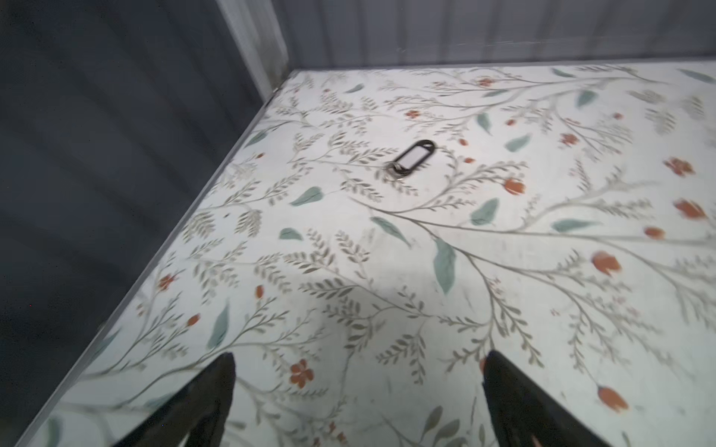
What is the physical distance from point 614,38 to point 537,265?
31.1 centimetres

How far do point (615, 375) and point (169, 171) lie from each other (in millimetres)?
412

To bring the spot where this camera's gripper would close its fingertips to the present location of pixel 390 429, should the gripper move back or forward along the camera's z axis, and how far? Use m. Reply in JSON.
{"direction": "forward", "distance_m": 0.039}

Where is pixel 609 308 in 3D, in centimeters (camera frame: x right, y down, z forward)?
(14.7, 4.6, 14.6)

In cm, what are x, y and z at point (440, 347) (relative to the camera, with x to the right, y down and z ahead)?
(4.9, 6.9, 15.0)

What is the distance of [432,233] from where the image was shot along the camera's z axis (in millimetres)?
191

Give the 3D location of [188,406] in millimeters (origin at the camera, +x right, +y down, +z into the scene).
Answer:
(-47, 48, 70)

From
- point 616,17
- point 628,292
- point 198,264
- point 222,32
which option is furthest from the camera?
point 222,32

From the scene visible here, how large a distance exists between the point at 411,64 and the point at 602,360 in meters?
0.38

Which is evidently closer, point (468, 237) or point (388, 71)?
point (468, 237)

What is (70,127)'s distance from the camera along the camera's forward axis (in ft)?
0.69

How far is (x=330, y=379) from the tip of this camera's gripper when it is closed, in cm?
6.8

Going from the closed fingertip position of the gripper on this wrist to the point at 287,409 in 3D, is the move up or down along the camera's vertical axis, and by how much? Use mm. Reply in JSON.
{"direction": "down", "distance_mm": 50}

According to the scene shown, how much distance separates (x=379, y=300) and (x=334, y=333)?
0.116 ft

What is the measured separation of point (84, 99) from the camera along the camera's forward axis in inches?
8.58

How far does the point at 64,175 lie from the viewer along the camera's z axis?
0.693ft

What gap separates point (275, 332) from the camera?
170 mm

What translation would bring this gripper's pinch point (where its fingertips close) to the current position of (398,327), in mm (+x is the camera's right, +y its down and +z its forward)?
(26, 11, 65)

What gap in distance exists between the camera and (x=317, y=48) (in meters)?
0.39

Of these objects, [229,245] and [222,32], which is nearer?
[229,245]

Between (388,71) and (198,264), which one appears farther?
(388,71)

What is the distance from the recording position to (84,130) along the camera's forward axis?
220mm

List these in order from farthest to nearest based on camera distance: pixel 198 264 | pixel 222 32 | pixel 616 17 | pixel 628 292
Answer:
pixel 222 32 > pixel 616 17 > pixel 198 264 > pixel 628 292

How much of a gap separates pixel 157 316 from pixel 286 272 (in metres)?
0.10

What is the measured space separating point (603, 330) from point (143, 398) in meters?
0.28

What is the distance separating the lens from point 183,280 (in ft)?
0.67

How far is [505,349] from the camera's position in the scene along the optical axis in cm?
14.4
